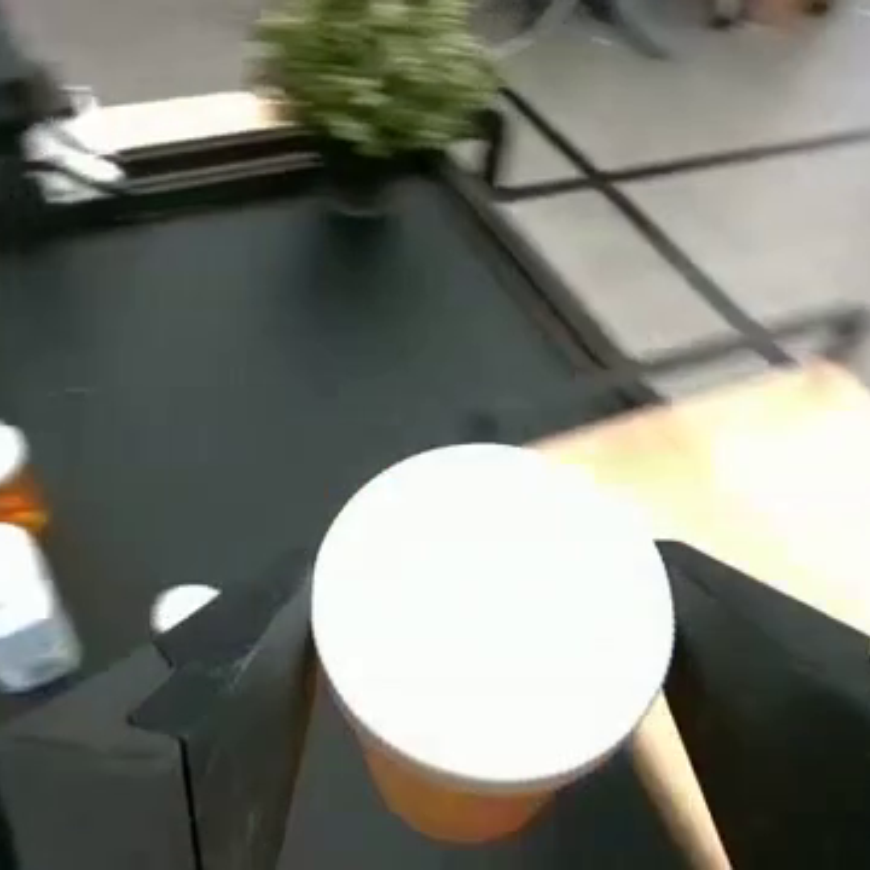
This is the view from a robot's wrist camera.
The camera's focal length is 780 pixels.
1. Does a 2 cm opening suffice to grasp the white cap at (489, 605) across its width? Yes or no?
No.
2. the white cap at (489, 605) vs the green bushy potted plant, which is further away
The green bushy potted plant.
